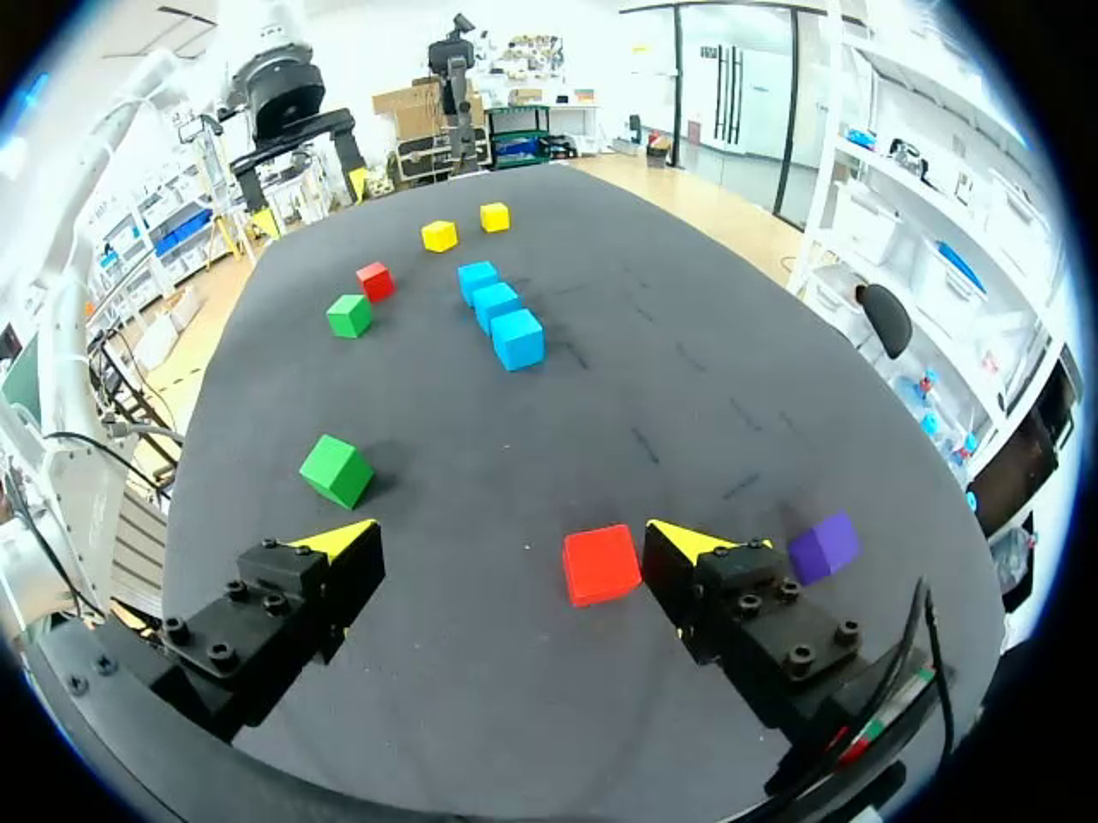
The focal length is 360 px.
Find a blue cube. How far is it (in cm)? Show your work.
Position in the image: (517, 333)
Endpoints: (510, 314), (528, 366)
Size in the image = √((528 - 510)² + (366 - 314)²) = 55 px
Actual size ≈ 4.1 cm
Depth = focal length · actual size / size in the image = 360 · 4.1 / 55 = 26.8 cm
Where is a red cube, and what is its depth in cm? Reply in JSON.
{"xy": [601, 558], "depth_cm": 14.7}
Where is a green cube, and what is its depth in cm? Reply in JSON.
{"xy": [333, 467], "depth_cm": 18.6}
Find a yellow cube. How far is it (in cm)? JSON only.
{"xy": [440, 235], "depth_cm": 40.0}
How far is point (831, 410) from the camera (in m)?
0.222
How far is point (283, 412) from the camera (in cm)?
25.6
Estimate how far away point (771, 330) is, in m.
0.289
